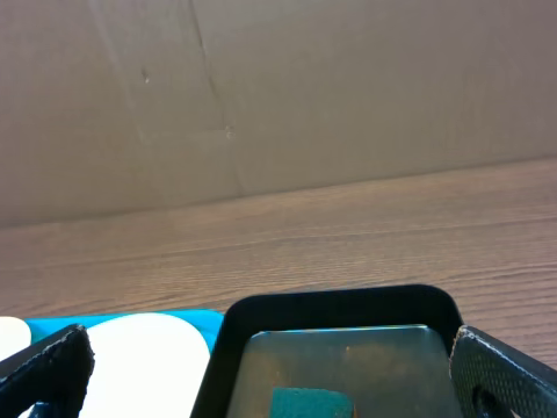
(1) What is the true 3D distance from the spot at pixel (82, 348) to the spot at pixel (407, 237) (millimeters)? Reply in plain English.
Solution: Somewhere around 415 mm.
(2) Estimate the camera's range to the spot at pixel (152, 200). Use millimeters. Reply in plain English.
Solution: Its depth is about 683 mm.
(3) Straight-line distance, the spot at pixel (283, 83) to the spot at pixel (341, 149) (millimeters)? Reply in plain English.
Solution: About 136 mm apart.
